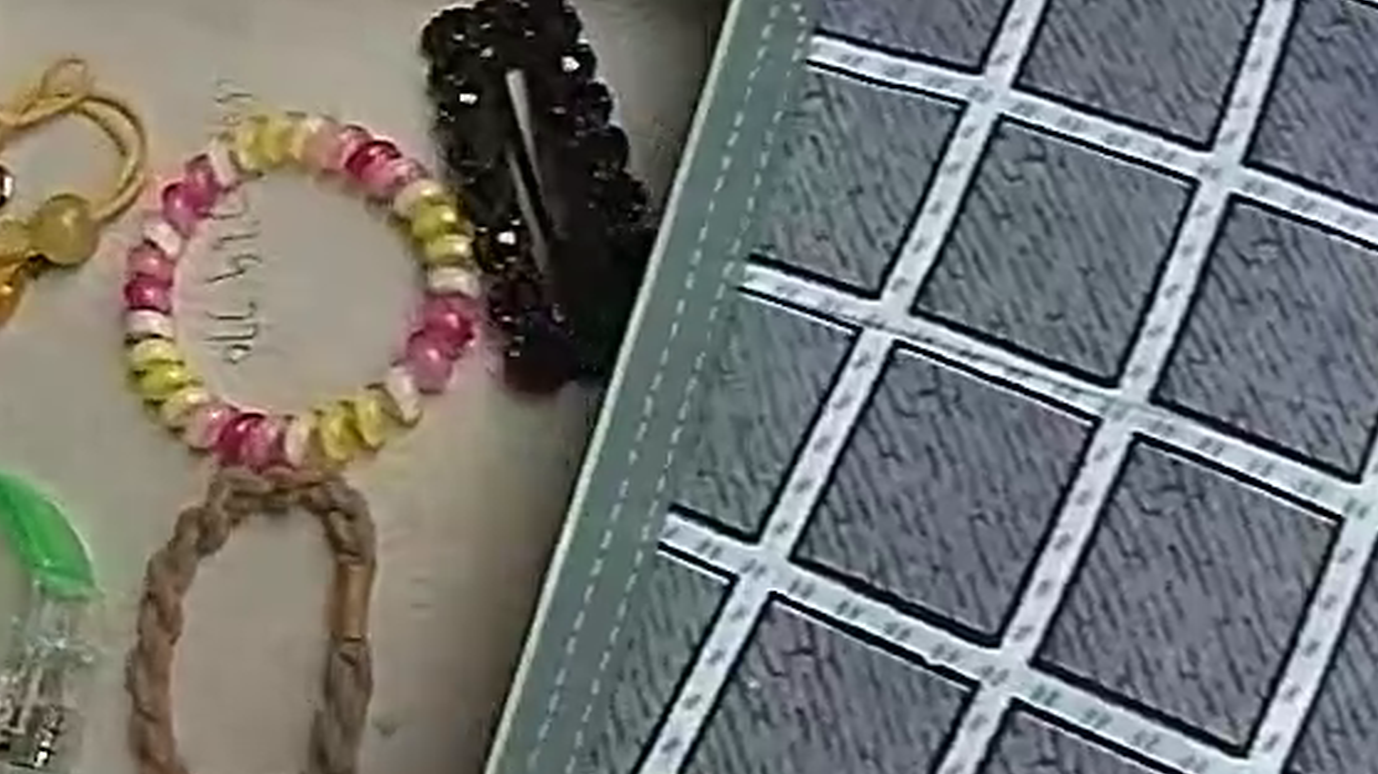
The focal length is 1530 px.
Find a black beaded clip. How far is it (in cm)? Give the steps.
Position in the image: (528, 119)
Endpoints: (465, 205), (629, 158)
Span in pixels = √((629 − 465)² + (205 − 158)²) = 171 px
Physical span ≈ 2.8 cm
Depth = focal length × physical span ÷ span in pixels = 1530 × 2.8 ÷ 171 = 25.1 cm
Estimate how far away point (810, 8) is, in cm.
24.3
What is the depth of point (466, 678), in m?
0.237
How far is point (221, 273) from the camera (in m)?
0.277
